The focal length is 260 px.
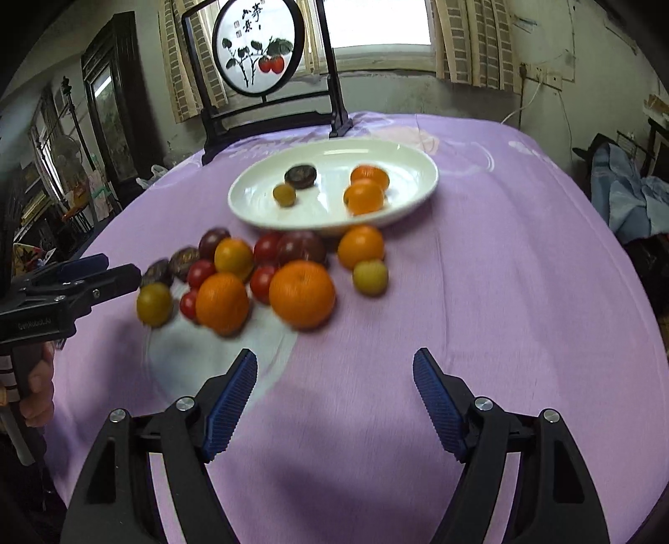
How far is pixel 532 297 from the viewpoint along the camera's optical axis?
162 mm

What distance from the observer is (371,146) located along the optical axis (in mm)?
353

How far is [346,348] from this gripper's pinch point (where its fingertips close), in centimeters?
3.9

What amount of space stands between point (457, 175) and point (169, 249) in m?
0.398

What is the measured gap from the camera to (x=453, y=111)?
2.756ft

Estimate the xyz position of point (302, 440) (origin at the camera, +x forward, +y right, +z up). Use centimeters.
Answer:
(12.9, -2.0, -9.0)

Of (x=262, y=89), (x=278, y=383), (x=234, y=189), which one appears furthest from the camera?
(x=262, y=89)

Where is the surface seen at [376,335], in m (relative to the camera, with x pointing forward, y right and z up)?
(0.170, 0.027, -0.034)

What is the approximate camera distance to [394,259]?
21.6 centimetres

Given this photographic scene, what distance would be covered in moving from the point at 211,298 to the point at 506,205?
313 mm

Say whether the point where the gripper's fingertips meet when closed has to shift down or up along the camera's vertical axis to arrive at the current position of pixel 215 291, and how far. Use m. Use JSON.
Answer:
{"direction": "up", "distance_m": 0.032}

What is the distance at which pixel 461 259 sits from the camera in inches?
7.98

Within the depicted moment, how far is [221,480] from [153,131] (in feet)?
6.156

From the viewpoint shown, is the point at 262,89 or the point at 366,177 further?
the point at 262,89

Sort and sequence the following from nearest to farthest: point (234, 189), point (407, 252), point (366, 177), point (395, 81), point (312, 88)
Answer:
1. point (407, 252)
2. point (366, 177)
3. point (234, 189)
4. point (395, 81)
5. point (312, 88)

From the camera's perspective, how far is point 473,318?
16.3 cm

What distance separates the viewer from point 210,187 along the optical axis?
399 mm

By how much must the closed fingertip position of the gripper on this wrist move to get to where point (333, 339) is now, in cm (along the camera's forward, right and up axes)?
(4.4, -0.3, -0.1)

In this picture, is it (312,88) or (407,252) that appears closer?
(407,252)

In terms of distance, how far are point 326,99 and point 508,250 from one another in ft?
3.672

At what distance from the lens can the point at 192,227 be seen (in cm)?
31.6

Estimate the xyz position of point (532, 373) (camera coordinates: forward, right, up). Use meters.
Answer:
(0.126, 0.129, -0.058)

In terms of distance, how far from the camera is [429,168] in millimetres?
276

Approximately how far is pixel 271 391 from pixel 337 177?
280 mm

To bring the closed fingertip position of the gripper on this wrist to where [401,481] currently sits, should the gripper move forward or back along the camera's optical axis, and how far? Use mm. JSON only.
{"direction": "back", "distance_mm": 25}

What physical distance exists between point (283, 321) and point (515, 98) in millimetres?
1233

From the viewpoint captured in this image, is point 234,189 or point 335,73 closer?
point 234,189
